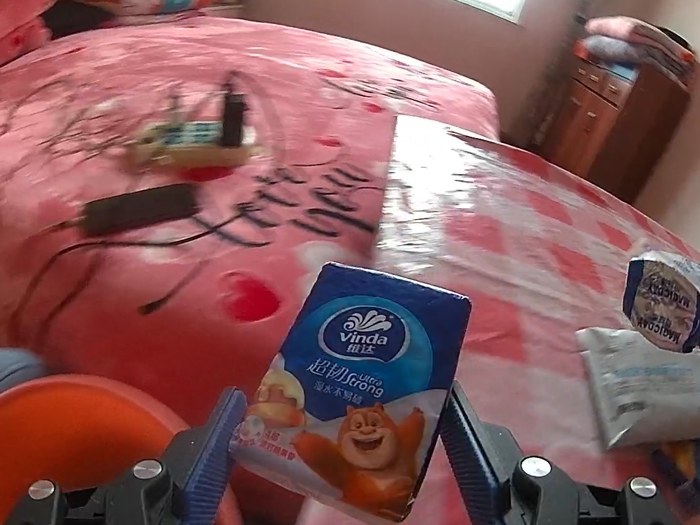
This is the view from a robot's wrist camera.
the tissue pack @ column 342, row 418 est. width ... 4.9 cm
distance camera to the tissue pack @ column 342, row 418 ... 9.9 cm
